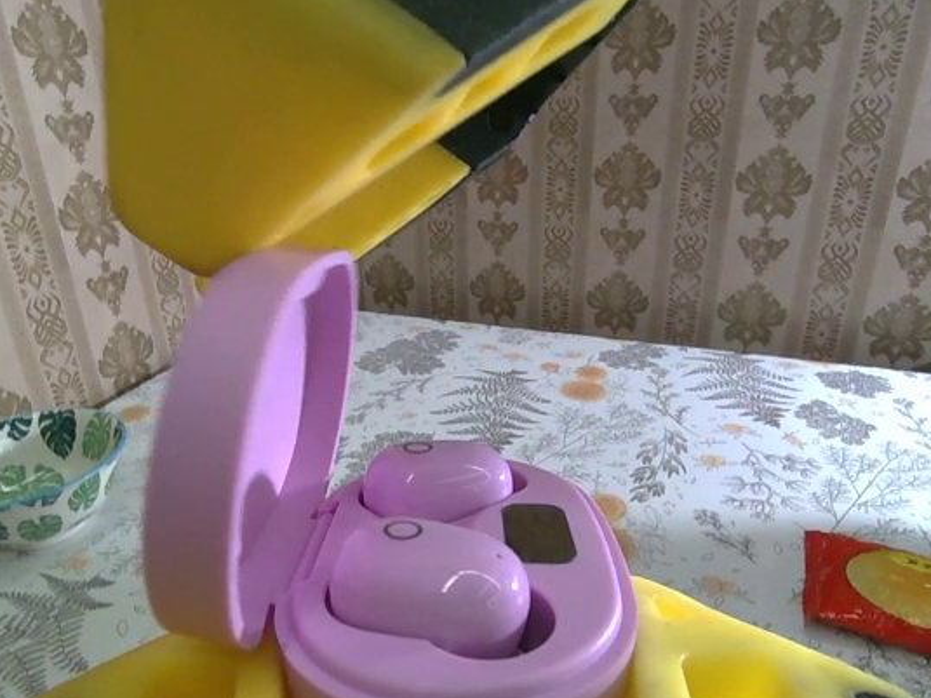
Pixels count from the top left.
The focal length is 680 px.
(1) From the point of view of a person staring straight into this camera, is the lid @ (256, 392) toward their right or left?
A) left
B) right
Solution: B
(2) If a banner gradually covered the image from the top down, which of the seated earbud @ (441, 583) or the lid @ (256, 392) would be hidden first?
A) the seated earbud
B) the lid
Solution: B
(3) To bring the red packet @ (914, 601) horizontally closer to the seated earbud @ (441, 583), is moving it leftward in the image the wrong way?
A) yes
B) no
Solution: B
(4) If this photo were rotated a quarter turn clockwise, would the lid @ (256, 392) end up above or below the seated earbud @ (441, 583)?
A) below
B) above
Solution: B
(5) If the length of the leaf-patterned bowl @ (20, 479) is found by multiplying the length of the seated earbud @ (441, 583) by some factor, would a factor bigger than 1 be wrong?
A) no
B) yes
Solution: A
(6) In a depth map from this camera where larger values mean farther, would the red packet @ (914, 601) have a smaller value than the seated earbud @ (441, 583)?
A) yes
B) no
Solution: B
